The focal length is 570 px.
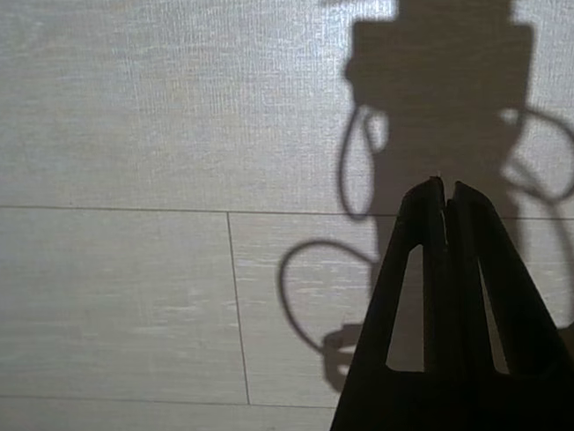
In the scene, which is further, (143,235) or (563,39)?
(143,235)

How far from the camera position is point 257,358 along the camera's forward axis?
529mm

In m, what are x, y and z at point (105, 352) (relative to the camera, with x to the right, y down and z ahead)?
(-0.161, 0.125, 0.559)

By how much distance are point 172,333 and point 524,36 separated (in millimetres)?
383

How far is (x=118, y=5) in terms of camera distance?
0.43 metres

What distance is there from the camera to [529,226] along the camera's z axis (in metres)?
0.43

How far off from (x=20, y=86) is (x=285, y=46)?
204mm

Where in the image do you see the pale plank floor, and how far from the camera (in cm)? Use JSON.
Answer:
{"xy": [51, 121], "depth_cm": 48.0}

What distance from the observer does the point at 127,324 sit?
54.1 centimetres

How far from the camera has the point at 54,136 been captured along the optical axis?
48.4 centimetres

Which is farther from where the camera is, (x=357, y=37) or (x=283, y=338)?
(x=283, y=338)

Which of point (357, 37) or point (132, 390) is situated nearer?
point (357, 37)

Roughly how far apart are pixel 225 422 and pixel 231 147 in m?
0.27

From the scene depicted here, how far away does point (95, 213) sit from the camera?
503 mm

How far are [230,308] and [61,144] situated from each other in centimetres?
18.6

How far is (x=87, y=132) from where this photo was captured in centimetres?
47.7

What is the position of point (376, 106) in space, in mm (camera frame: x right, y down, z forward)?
(67, -81, 423)

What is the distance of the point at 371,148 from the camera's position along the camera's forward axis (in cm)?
43.6
